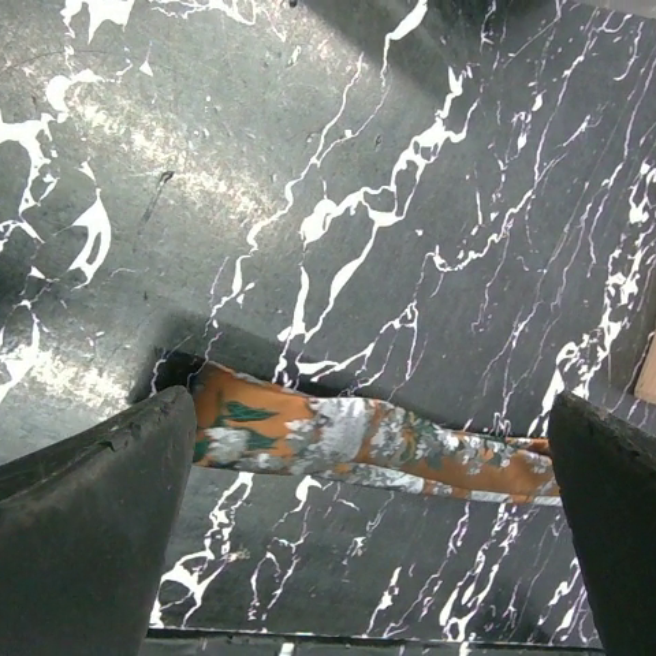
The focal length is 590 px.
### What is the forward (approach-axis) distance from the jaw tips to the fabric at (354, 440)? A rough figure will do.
Approximately 5 centimetres

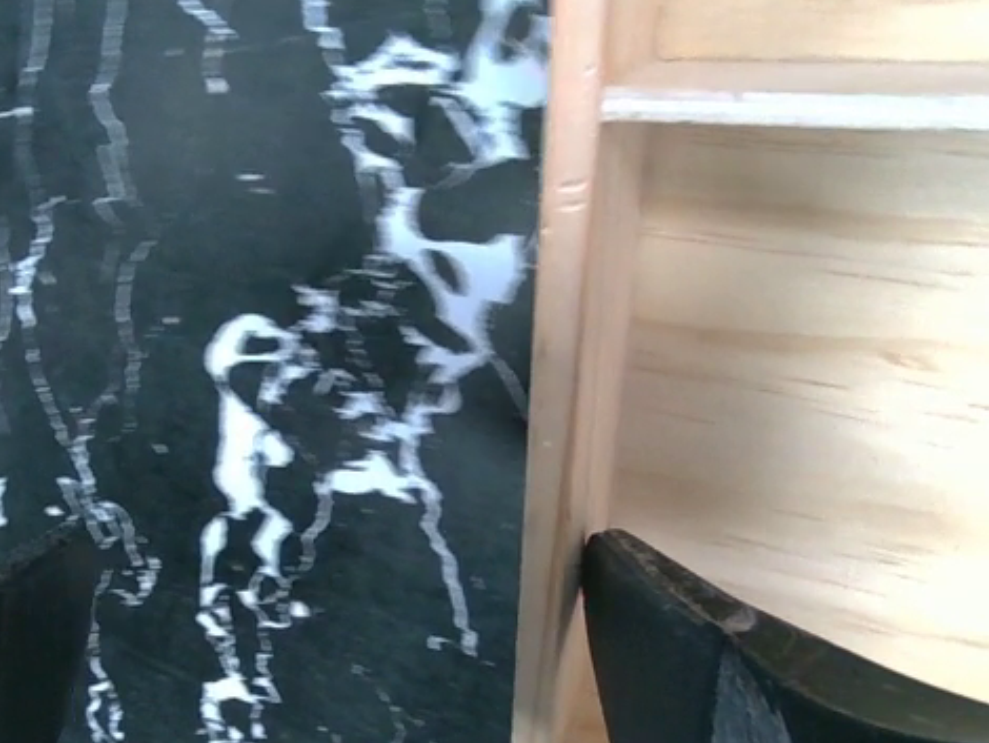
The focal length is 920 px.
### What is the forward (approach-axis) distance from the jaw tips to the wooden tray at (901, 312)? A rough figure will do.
Approximately 2 centimetres

